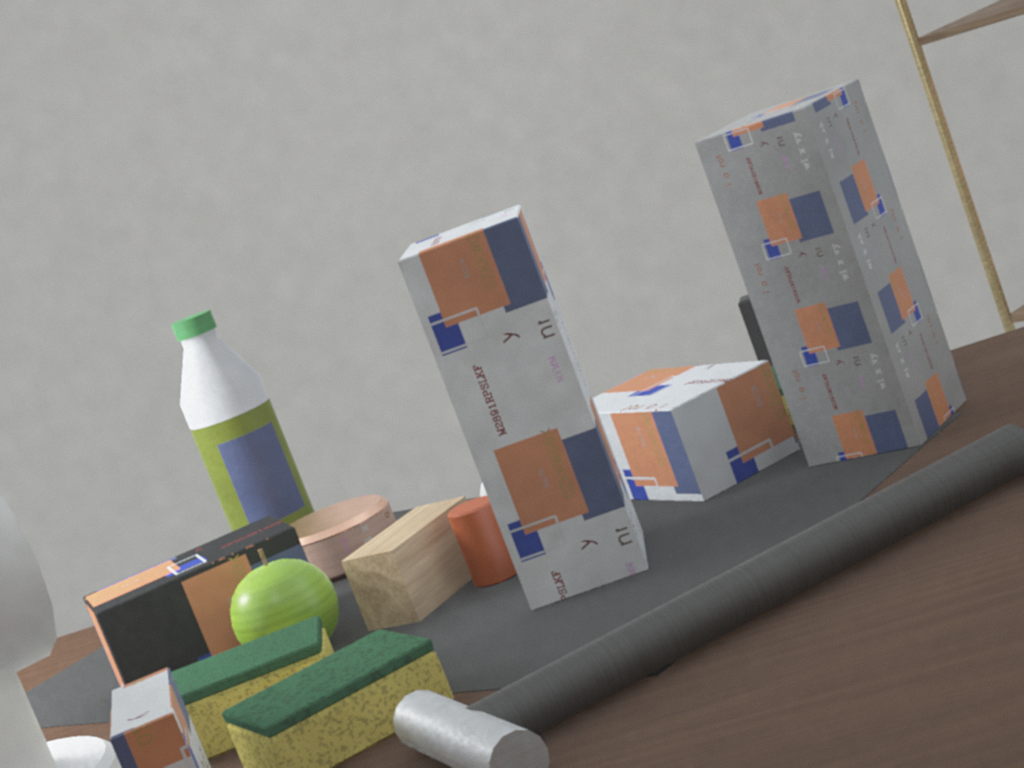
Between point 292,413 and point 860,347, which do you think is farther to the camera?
point 292,413

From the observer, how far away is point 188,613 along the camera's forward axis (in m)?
1.13

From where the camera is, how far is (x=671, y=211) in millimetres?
4214

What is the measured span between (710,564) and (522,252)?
0.618 feet

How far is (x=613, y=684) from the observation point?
850 mm

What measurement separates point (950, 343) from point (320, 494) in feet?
4.73

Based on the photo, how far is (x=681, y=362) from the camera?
427.3 centimetres

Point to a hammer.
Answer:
[698,615]

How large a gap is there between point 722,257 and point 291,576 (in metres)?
3.21

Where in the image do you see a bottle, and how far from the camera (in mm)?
(236, 429), 1372 mm

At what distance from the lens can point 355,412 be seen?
4322 millimetres

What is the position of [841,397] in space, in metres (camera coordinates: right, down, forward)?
(0.185, 0.008, 1.084)

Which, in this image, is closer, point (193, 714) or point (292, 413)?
point (193, 714)

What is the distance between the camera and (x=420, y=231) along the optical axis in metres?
4.24

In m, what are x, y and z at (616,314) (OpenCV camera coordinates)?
(0.230, -0.153, 4.260)

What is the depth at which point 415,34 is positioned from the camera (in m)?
4.17

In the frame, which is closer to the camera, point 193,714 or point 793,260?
point 193,714

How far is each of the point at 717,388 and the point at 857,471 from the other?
0.10 metres

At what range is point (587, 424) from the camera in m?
1.01
